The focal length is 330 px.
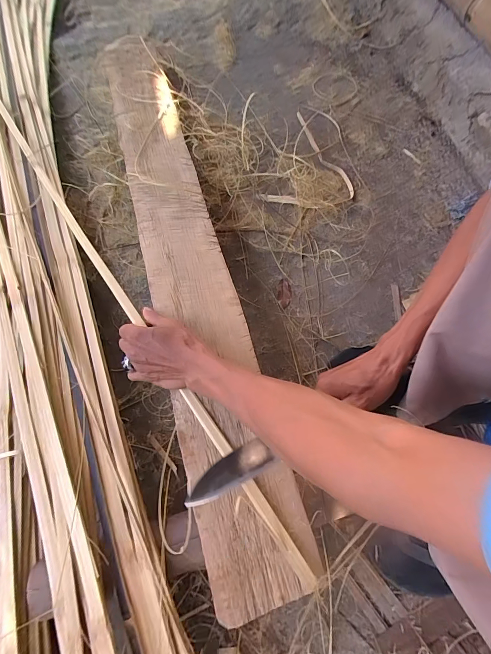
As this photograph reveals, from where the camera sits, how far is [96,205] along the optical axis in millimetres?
664

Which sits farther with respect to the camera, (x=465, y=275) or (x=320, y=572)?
(x=320, y=572)

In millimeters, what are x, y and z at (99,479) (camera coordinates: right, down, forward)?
(-192, 201, 429)

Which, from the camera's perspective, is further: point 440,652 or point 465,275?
point 440,652

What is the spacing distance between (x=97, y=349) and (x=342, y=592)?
491mm

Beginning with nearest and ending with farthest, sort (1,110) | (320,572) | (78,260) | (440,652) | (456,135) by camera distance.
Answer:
(320,572) → (440,652) → (78,260) → (1,110) → (456,135)

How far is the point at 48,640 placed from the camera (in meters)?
0.393

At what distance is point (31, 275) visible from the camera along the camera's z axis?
52.2 centimetres

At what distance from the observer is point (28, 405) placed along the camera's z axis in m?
0.461

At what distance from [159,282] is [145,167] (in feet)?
0.769

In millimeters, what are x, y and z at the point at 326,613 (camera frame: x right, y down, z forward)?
(108, 383, 435)

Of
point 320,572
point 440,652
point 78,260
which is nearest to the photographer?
point 320,572

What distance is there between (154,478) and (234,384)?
27.2 cm

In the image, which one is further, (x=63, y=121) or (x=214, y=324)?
(x=63, y=121)

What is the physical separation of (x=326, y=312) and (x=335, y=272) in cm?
9.1

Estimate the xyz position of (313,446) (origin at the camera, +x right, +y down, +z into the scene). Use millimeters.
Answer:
(51, 88, 241)

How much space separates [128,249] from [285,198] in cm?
32.8

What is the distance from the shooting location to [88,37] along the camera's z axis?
0.820m

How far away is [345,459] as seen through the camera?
22.5 centimetres

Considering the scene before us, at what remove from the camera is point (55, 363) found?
0.481m

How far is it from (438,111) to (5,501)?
1.131 metres

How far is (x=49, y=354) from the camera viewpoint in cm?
48.4

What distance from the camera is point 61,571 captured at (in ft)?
1.238
